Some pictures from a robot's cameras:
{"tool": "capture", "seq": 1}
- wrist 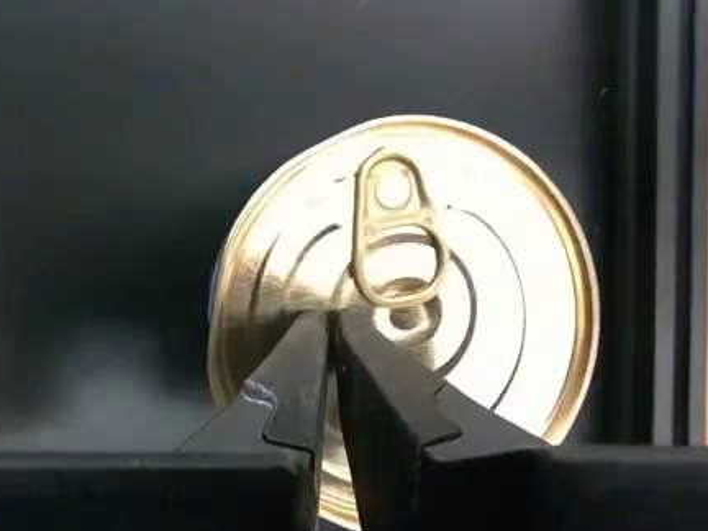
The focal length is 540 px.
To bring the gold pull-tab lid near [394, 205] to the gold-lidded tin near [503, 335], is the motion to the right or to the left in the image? right
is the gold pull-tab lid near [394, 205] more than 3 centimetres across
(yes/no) no
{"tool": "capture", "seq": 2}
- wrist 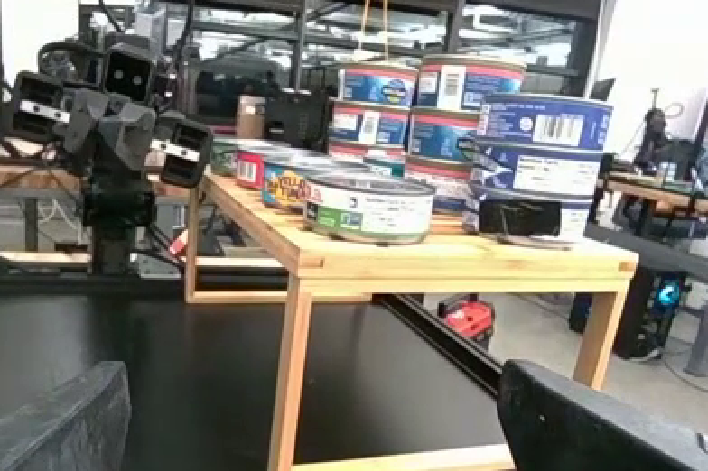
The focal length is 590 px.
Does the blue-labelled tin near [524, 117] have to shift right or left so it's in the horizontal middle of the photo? left
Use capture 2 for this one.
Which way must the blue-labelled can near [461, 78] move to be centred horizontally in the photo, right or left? left
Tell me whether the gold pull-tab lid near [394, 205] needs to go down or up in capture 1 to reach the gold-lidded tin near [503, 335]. down
